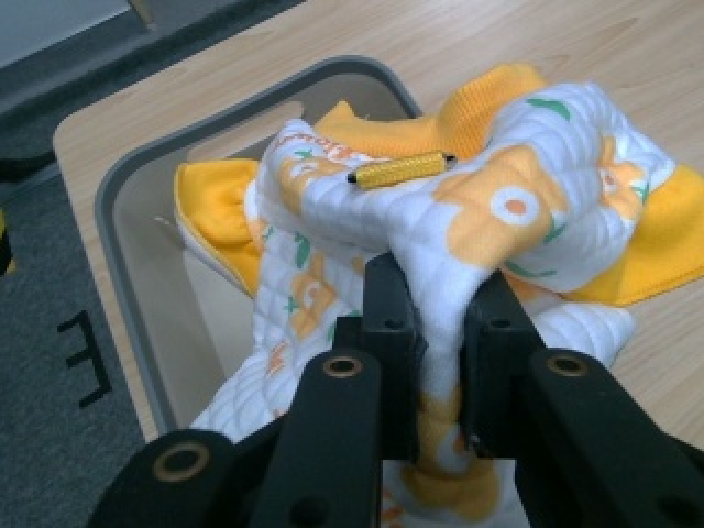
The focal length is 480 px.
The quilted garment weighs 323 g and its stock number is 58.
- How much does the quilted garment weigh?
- The quilted garment weighs 323 g.
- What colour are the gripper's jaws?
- Black
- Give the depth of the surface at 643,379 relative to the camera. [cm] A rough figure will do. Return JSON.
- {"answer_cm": 28}
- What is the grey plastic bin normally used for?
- Holding or storing things
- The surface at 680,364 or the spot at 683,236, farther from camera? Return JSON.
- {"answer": "surface at 680,364"}
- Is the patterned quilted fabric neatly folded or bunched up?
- It is bunched up.
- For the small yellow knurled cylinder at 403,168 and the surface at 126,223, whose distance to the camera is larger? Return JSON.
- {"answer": "surface at 126,223"}
